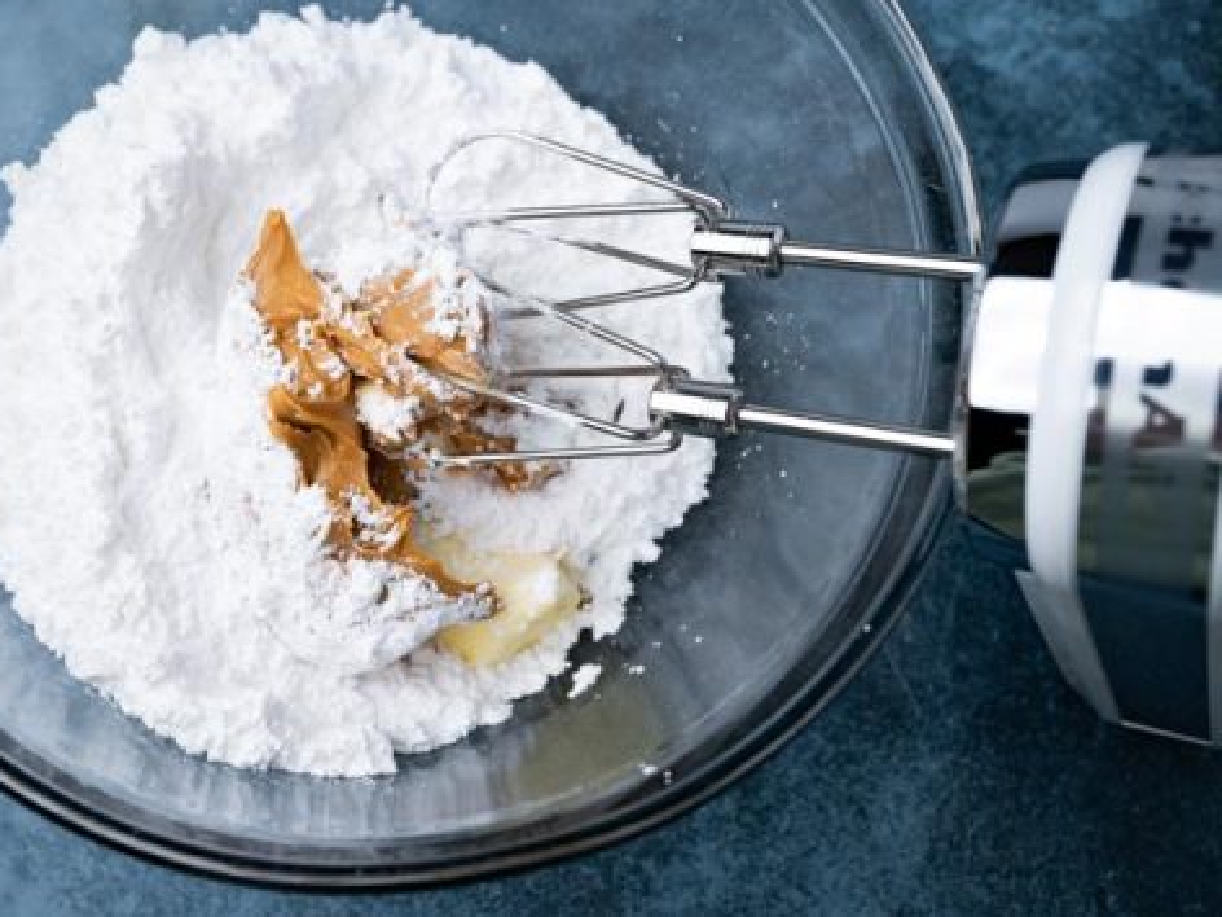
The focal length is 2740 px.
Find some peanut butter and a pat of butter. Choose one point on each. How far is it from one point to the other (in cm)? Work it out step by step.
Peanut butter: at (353, 366), depth: about 60.5 cm
Pat of butter: at (516, 599), depth: about 61.9 cm
Offset across the image: about 6.4 cm
Depth offset = 61.9 - 60.5 = 1.4 cm
Distance = sqrt(offset across the image^2 + depth offset^2) = sqrt(6.4^2 + 1.4^2) = 6.6 cm
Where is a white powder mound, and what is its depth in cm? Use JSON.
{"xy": [185, 387], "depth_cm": 63.0}
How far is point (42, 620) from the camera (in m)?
0.620
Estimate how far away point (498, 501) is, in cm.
63.1
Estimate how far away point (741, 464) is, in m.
0.642
